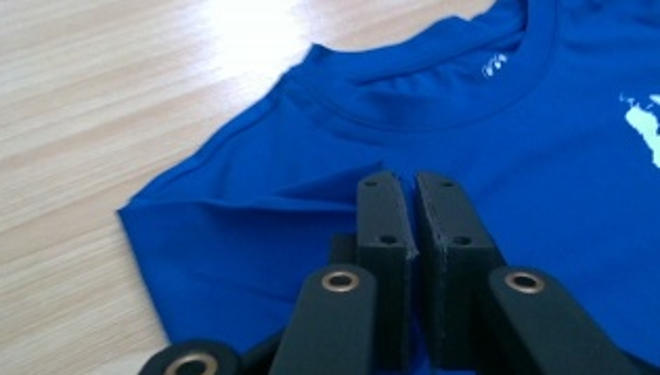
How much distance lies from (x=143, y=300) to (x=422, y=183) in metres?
0.101

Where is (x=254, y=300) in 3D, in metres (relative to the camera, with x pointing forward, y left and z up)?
(0.136, 0.022, -0.033)

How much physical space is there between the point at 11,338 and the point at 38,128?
92 mm

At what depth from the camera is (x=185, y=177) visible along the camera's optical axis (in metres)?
0.174

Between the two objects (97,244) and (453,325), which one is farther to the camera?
(97,244)

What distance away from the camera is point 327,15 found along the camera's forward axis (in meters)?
0.235

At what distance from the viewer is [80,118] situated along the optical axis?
0.665ft

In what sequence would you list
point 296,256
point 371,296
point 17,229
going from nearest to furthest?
point 371,296, point 296,256, point 17,229

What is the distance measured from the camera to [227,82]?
0.210 m

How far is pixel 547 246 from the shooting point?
0.498ft

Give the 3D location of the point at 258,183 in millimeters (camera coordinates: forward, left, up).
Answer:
(173, 26, 2)

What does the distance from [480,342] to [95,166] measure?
16.6cm

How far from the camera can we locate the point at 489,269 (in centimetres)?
7.7

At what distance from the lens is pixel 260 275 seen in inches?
5.67

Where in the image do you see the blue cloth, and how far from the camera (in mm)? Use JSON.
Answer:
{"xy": [570, 235], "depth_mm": 153}

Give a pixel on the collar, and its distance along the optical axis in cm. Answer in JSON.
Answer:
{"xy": [508, 47], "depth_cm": 20.8}

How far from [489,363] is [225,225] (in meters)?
0.109

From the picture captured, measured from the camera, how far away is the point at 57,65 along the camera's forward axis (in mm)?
224
